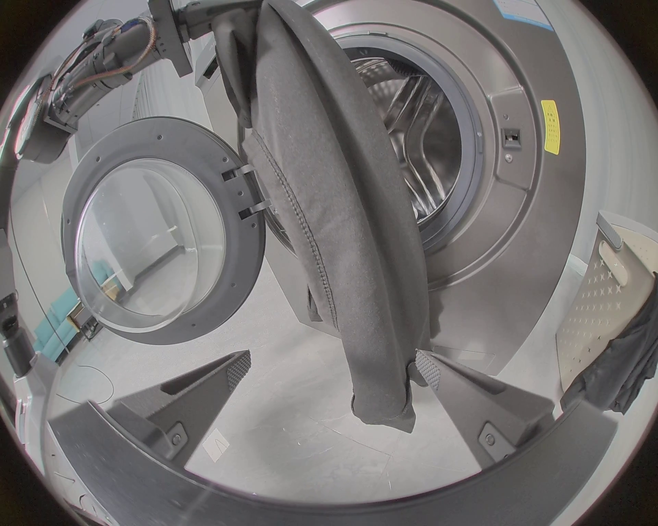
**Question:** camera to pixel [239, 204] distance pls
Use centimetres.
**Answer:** 29.6cm.

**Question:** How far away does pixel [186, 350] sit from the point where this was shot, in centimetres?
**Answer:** 61.6cm.

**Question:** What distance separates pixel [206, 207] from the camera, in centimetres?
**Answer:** 26.9cm.

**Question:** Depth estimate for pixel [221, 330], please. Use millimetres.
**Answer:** 680mm.

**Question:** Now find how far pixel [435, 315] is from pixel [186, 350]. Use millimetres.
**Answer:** 948mm.

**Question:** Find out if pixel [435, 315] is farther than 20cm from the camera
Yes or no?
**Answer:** Yes.

